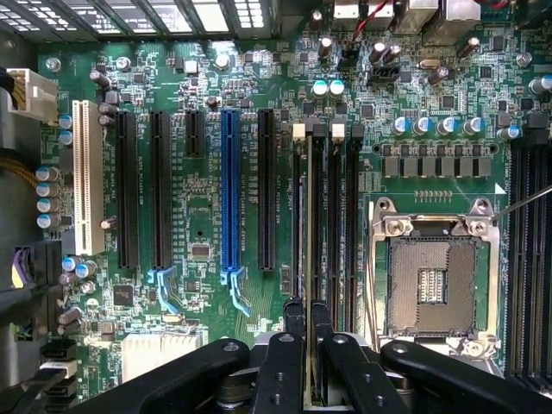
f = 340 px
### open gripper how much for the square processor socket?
49 mm

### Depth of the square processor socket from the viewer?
194 mm

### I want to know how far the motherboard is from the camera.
192 mm

